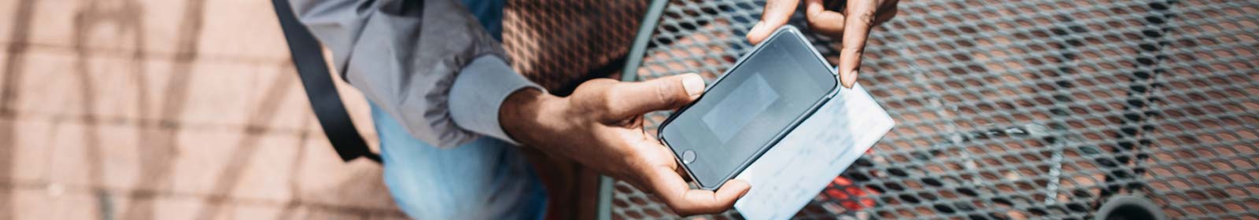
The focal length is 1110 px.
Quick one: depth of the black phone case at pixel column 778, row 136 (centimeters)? 85.5 centimeters.
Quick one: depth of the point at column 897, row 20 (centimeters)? 96.0 centimeters.
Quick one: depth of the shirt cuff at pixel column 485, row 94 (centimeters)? 98.7 centimeters.
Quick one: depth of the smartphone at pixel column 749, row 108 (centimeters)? 85.8 centimeters.
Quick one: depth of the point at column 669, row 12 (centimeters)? 101.7 centimeters.
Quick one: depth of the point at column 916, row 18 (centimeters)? 95.8 centimeters.
